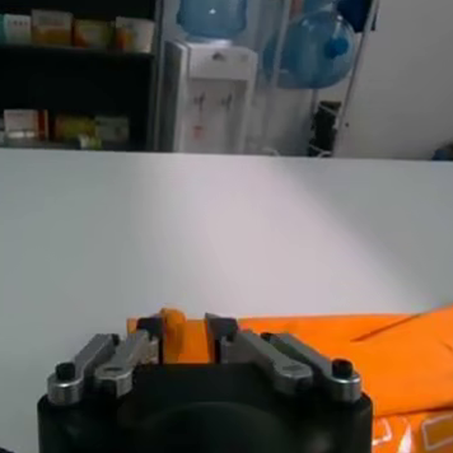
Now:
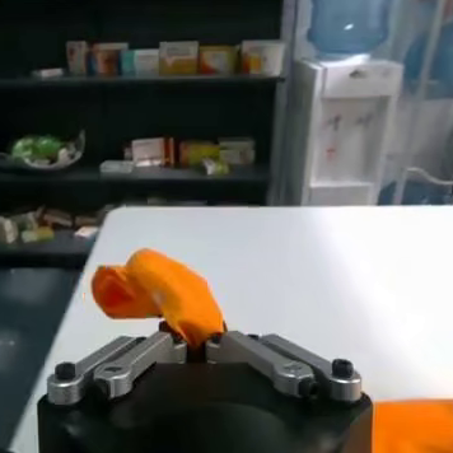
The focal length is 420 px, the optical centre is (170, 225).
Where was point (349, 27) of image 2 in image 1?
[212, 12]
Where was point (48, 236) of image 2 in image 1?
out of view
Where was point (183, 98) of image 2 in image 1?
[58, 70]
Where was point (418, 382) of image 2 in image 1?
[180, 271]
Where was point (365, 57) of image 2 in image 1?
[226, 43]
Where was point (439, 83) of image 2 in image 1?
[288, 72]
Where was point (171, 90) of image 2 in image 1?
[45, 61]
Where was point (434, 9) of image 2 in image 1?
[283, 5]
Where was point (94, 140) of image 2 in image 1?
out of view
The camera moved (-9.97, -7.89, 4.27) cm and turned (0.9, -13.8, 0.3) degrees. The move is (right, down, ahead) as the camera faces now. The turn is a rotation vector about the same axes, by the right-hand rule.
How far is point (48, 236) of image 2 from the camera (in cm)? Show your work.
In image 1: out of view, so can't triangulate
Estimated depth ≈ 195.6 cm
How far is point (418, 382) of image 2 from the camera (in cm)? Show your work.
In image 1: (180, 271)
Lens distortion: small
With the camera's turn undone = (180, 271) rotated by (-0.9, 13.8, -0.3) degrees = (284, 279)
Disparity in x = 284 - 418 = -134 px
Pixels from centre = 284 - 170 = 114 px
Depth = (focal length * move right - pixels from centre * move ahead) / disparity = (420 * (-9.97) - 114 * 4.27) / (-134) = (-4187.4 - 486.78) / (-134) = -4674.18 / (-134) = 34.9 cm
